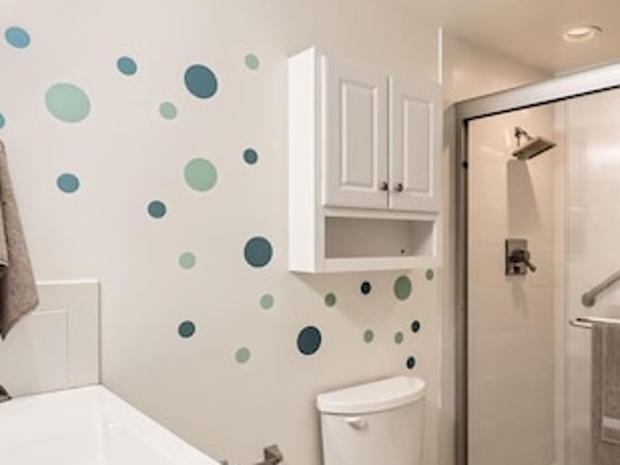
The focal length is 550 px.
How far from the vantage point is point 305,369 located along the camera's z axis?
1.87 meters

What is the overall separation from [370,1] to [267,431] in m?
1.55

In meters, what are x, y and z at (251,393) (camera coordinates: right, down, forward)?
(-0.16, 0.50, 1.76)

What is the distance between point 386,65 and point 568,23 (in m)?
0.79

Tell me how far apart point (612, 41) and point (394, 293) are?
4.88ft

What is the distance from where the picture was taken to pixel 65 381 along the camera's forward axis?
1.47m

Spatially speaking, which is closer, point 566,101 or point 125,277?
point 125,277

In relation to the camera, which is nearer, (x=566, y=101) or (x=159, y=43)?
(x=159, y=43)

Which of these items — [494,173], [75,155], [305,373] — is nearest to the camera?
[75,155]

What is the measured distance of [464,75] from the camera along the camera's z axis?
2328 mm

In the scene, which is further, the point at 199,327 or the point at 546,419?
the point at 546,419

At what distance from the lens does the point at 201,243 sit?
1691 millimetres

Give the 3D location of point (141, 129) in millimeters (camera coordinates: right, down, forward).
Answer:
(-434, -278, 1610)

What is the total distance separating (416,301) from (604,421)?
82cm

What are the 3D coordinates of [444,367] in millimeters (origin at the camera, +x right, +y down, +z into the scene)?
(576, 573, 2232)

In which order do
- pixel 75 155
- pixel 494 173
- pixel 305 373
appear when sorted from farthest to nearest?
pixel 494 173
pixel 305 373
pixel 75 155

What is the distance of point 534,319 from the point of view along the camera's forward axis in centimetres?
220

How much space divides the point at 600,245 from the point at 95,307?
5.52ft

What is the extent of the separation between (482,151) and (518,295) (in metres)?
0.65

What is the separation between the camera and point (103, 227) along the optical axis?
1.55 meters

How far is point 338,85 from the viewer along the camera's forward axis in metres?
1.77

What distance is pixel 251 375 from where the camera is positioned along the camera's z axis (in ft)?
5.79

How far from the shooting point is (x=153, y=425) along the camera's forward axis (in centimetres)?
110
